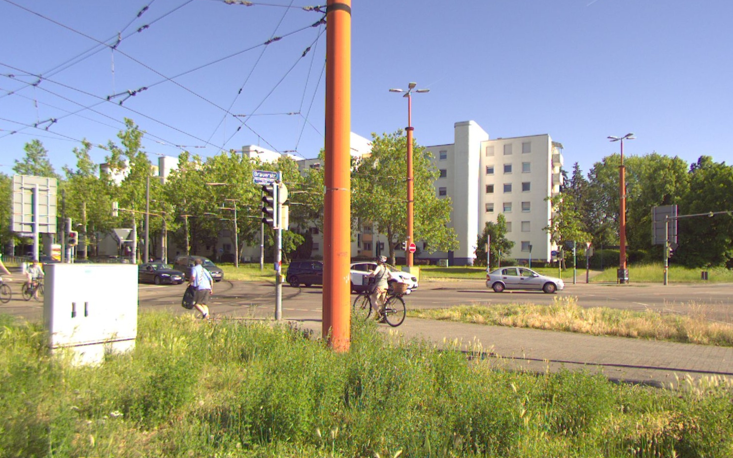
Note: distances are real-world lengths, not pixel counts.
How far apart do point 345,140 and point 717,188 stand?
215 ft

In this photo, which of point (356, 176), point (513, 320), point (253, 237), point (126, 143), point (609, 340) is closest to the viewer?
point (609, 340)

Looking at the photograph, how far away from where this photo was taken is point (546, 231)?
7110cm

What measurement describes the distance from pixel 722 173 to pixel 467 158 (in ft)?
100

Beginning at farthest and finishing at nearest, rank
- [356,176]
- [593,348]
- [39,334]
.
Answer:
1. [356,176]
2. [593,348]
3. [39,334]

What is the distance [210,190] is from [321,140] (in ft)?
182

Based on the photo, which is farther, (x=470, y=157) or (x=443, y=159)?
(x=443, y=159)

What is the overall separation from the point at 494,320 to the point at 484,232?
1975 inches

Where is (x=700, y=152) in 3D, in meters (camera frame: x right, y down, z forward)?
(53.07, -11.54, 78.09)

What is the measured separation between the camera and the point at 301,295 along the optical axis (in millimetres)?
21152

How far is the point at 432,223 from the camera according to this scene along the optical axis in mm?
53680

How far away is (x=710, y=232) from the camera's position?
187 ft

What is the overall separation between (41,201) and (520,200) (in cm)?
5951

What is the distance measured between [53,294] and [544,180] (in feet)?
232

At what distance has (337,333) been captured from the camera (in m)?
7.50

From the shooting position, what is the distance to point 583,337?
31.4ft

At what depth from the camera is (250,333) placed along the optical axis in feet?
24.9

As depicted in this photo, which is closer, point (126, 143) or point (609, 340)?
point (609, 340)

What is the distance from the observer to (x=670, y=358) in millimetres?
7446

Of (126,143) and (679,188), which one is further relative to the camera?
(679,188)

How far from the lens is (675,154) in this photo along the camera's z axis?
77.0 meters

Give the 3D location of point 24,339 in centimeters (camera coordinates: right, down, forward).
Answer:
(-454, 141, 636)

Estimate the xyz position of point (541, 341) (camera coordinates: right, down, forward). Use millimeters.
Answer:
(3210, 1988, 8852)
